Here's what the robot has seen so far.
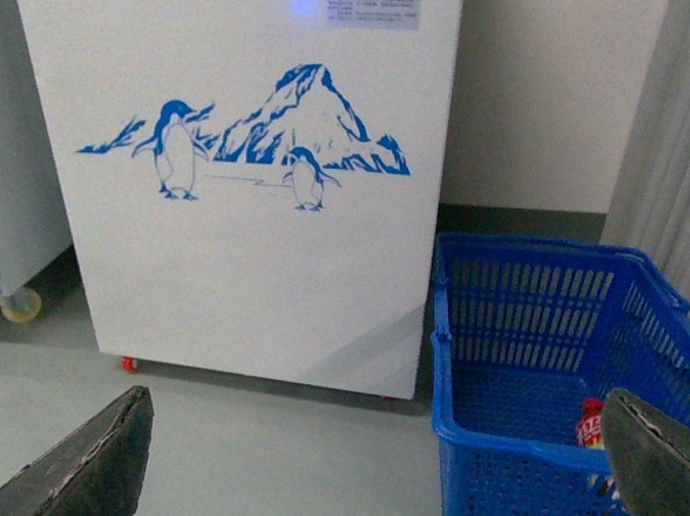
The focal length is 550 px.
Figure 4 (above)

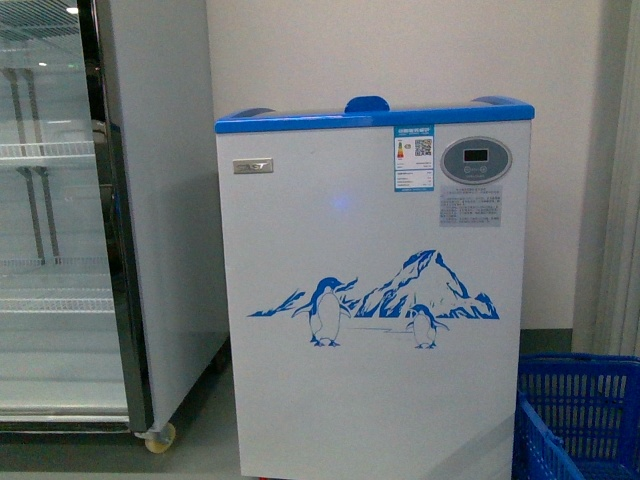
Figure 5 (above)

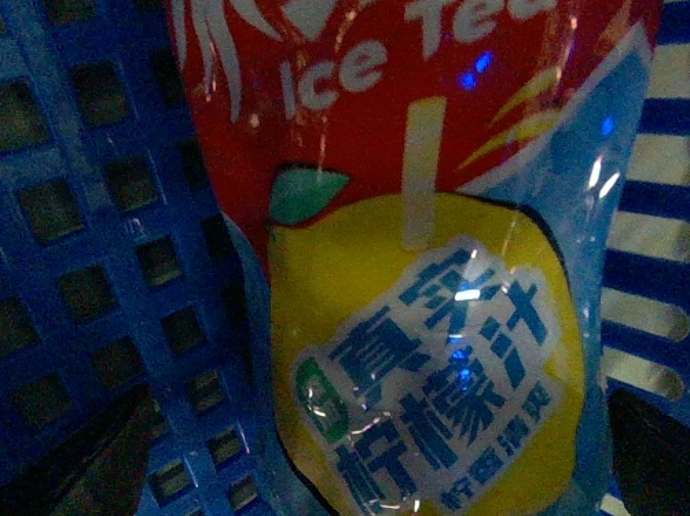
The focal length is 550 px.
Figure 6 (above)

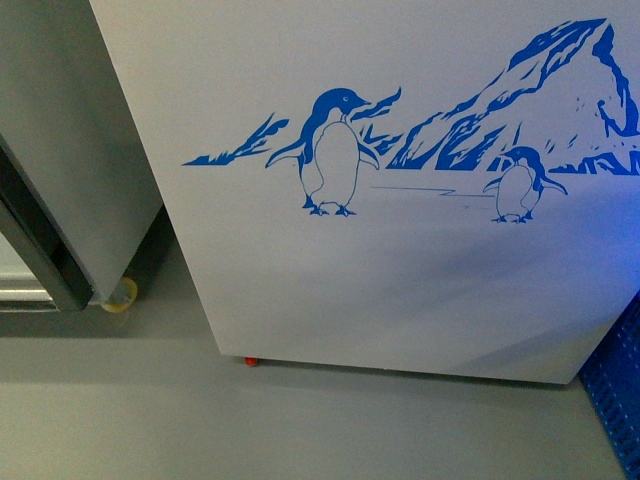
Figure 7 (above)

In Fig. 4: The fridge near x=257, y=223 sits 28.2 inches from the camera.
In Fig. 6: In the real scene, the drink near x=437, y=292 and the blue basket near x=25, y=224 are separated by 2.5 inches, point to point.
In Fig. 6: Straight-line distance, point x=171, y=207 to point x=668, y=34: 3.3 inches.
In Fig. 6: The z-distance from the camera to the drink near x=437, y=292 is 2.6 inches.
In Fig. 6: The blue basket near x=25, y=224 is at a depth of 3.2 inches.
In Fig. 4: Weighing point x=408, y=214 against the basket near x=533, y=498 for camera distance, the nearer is the basket near x=533, y=498.
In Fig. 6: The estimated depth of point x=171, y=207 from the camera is 3.8 inches.
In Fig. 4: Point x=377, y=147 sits 25.6 inches from the camera.
